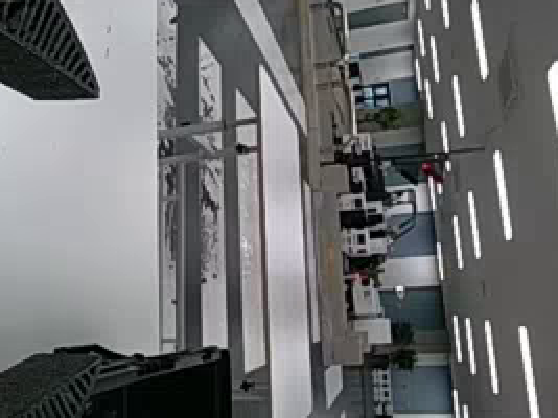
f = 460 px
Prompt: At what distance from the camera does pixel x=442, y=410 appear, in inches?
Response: roughly 386.6 in

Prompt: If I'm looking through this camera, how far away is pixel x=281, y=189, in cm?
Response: roughly 163.3 cm

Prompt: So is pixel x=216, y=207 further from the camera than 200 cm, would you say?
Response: yes

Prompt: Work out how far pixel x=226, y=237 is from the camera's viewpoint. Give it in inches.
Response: roughly 123.9 in

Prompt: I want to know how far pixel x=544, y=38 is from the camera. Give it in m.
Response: roughly 4.480 m

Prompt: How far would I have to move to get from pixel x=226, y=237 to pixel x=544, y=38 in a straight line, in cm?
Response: roughly 370.2 cm

